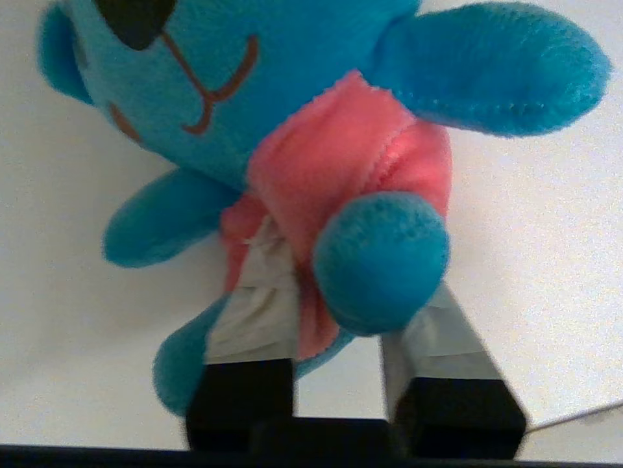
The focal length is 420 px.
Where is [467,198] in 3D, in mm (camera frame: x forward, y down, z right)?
(161, -13, 59)

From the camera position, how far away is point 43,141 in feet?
0.58

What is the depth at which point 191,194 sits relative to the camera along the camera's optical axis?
12.8cm

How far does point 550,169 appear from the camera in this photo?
0.522ft

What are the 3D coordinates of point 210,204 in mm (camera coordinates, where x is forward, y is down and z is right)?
(128, -9, -31)

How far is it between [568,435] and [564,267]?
64 mm

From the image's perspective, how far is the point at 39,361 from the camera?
0.572 feet

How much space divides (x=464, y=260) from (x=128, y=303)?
136 millimetres

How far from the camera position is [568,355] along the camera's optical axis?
15.8cm

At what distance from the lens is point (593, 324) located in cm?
15.7

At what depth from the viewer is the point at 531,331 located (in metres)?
0.16

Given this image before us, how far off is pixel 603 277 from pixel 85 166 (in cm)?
20.8

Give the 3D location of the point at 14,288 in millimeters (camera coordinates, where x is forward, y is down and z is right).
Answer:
(176, 24, -129)

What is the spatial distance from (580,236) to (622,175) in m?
0.03

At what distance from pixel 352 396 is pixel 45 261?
14.0cm

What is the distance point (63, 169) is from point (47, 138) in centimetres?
1.6

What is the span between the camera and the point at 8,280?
0.18 metres

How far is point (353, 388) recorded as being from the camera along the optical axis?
16.3cm
